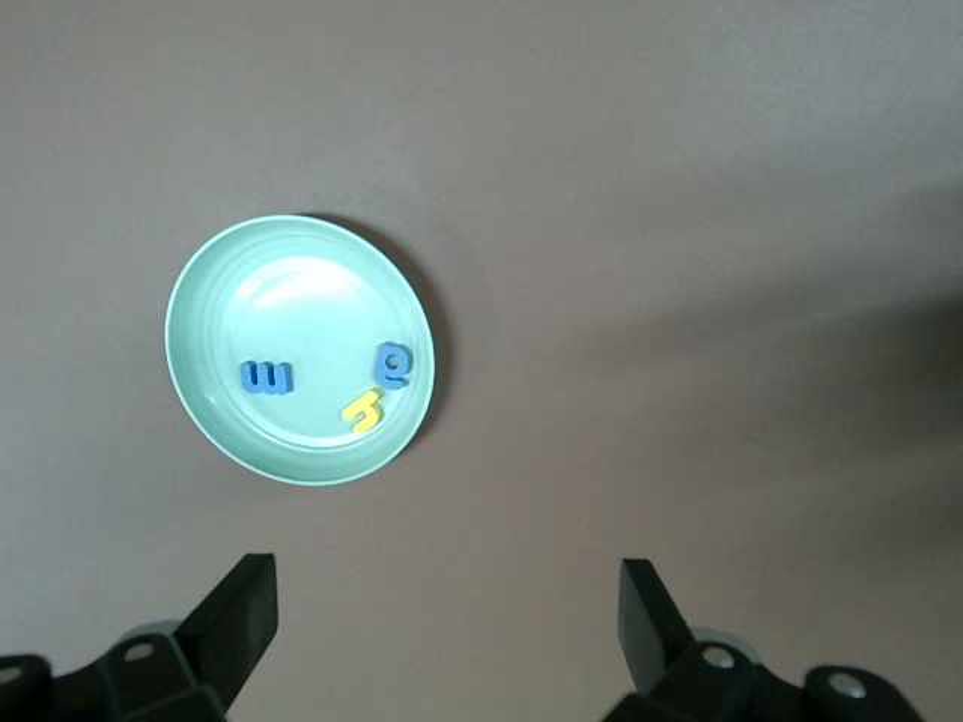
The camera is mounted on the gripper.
Vertical direction from the gripper axis to the green plate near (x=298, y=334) in wrist view: Up
required lateral move for the green plate: Left
the green plate approach-axis distance ahead of gripper: 27.4 centimetres
